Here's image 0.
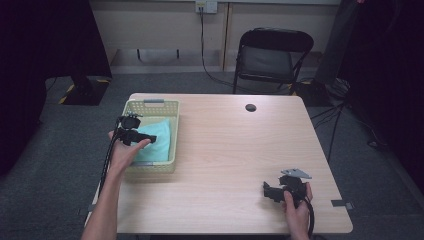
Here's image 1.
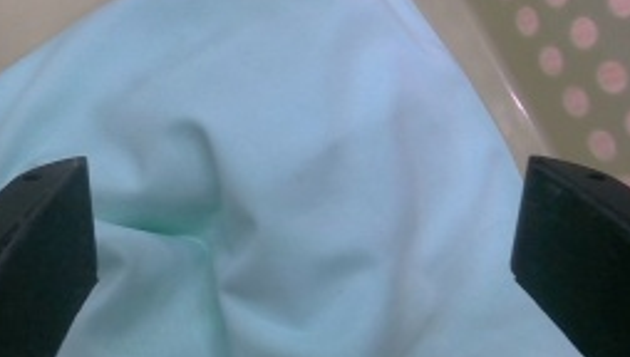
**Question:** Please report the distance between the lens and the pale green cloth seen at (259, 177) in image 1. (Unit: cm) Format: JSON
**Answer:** {"estimate_cm": 12.3}

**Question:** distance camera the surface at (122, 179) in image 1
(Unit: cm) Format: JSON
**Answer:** {"estimate_cm": 12.8}

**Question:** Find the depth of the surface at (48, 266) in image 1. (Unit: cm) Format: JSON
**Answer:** {"estimate_cm": 7.7}

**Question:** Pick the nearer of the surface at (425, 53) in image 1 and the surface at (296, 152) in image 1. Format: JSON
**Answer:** {"estimate": "surface at (296, 152) in image 1"}

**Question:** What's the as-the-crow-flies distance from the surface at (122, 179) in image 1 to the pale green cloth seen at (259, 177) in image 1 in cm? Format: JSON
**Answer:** {"estimate_cm": 3.5}

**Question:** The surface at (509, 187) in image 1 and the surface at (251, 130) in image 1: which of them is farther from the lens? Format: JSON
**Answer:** {"estimate": "surface at (509, 187) in image 1"}

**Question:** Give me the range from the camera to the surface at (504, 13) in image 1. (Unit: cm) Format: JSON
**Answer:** {"estimate_cm": 18.6}

